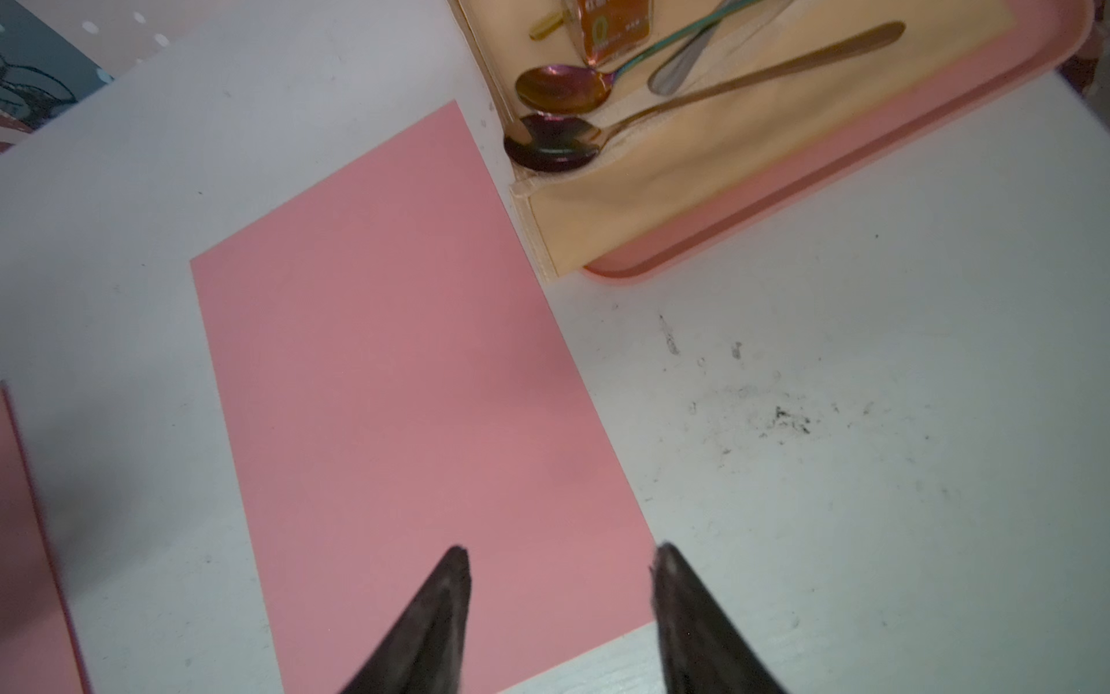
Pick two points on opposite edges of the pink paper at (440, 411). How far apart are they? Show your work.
Real span ≈ 20.8 cm
Edges: (243, 501), (569, 354)
Span in the image = √((569 - 243)² + (501 - 354)²) = 358 px
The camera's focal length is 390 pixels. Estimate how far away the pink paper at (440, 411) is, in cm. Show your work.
Distance = focal length × real span / span in the image = 390 × 20.8 / 358 = 22.7 cm
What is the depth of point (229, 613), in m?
0.217
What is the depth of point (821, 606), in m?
0.169
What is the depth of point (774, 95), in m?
0.205
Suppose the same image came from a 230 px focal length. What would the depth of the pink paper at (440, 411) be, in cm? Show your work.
Distance = focal length × real span / span in the image = 230 × 20.8 / 358 = 13.4 cm
